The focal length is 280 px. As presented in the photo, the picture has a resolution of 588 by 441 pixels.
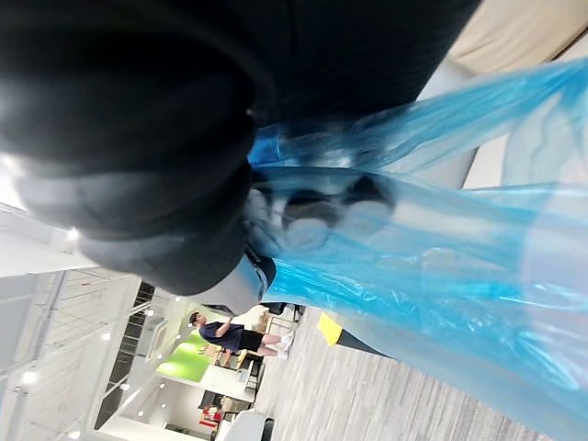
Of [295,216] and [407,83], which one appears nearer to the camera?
[407,83]

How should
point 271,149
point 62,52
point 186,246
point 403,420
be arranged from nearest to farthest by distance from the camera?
1. point 62,52
2. point 186,246
3. point 271,149
4. point 403,420

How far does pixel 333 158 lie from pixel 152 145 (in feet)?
0.203

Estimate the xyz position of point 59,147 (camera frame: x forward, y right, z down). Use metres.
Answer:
(0.038, -0.031, -0.012)

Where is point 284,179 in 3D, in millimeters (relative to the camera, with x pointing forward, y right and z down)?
(90, -1, -17)

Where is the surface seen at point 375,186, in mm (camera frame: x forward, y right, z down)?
(120, 38, -20)

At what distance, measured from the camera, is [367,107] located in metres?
0.070

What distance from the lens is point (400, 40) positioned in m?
0.049

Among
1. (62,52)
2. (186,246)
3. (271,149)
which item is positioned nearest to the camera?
(62,52)

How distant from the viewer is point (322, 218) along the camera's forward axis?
0.096m

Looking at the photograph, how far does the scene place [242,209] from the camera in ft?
0.217

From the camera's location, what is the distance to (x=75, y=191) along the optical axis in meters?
0.044

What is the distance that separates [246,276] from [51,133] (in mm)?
63

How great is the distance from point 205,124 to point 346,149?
55mm

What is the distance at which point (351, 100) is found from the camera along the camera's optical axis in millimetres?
66

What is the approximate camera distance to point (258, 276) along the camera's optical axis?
0.327ft

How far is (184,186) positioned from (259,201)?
0.136ft

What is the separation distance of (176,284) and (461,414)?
1129 mm

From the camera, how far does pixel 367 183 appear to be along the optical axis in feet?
0.322

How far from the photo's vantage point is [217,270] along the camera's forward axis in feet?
0.245

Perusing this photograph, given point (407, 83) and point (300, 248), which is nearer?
point (407, 83)

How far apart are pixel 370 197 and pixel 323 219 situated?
41 mm
